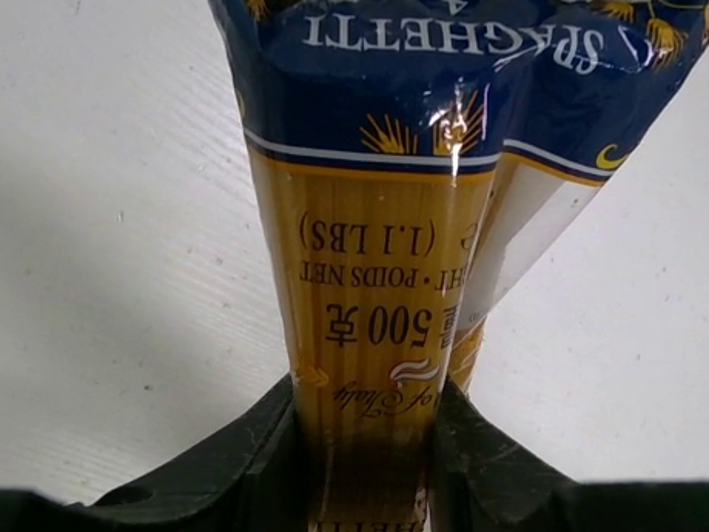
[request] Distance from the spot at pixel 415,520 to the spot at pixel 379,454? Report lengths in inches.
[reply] Approx. 0.8 inches.
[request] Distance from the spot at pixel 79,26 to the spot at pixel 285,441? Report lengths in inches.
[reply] Approx. 8.4 inches.
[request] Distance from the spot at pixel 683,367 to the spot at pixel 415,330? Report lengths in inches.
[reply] Approx. 14.8 inches.
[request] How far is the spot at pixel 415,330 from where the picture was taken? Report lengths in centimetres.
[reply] Approx. 9.2 centimetres.
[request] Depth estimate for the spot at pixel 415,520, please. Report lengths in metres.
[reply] Approx. 0.116 metres.
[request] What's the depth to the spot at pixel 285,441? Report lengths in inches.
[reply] Approx. 3.8 inches.
